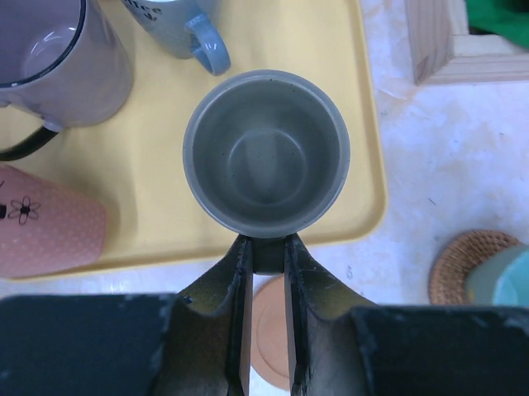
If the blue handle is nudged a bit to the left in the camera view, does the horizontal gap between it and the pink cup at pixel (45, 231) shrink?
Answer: Yes.
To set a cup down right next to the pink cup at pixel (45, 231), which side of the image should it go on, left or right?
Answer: Left.
